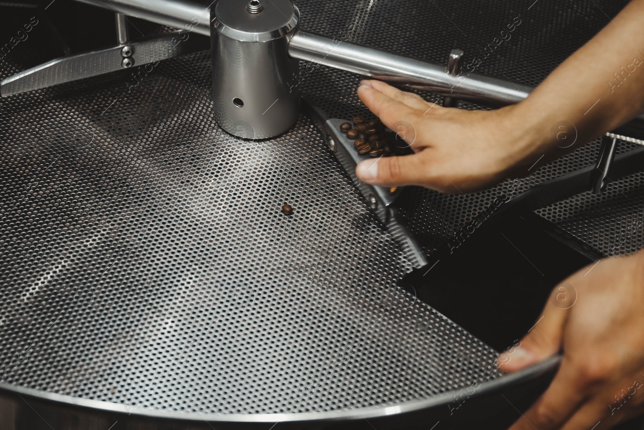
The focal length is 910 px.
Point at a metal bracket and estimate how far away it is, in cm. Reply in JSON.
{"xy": [366, 190], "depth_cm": 81.8}
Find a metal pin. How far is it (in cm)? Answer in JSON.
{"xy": [453, 71], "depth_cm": 79.8}
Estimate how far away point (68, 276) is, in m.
0.747
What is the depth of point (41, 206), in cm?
79.1
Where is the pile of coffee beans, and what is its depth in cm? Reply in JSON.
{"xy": [373, 138], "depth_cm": 82.8}
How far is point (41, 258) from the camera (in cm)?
75.7
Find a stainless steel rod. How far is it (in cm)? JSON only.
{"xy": [402, 69], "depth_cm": 80.9}
